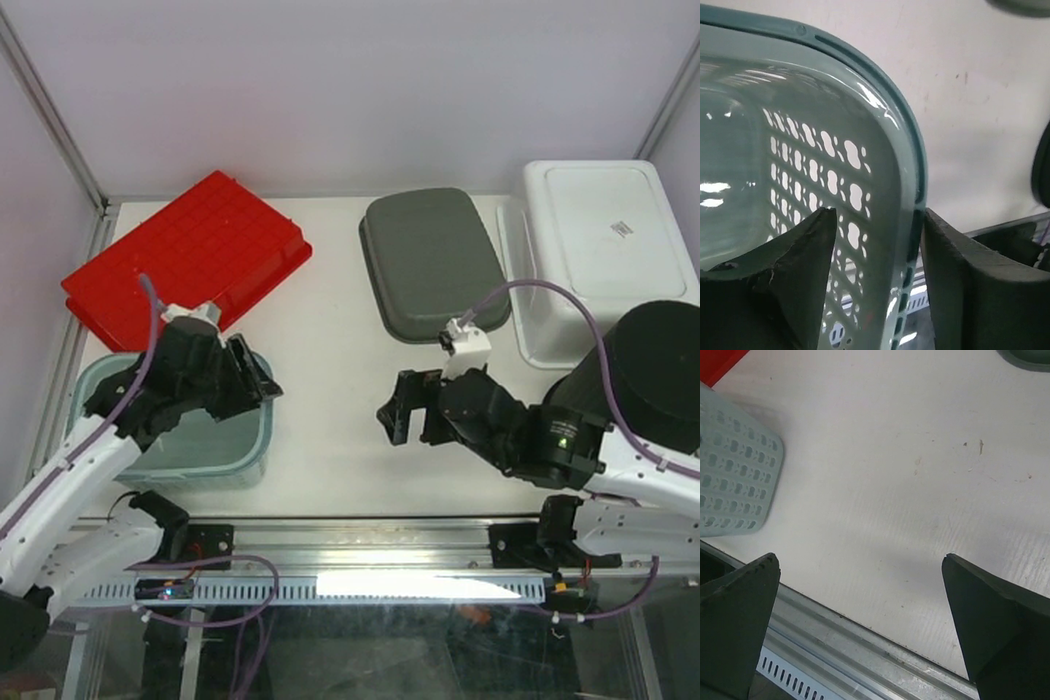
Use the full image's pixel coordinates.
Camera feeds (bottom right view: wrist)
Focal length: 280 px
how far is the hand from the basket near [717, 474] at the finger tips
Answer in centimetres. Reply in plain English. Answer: The distance from the fingertips to the basket near [717, 474] is 22.8 cm.
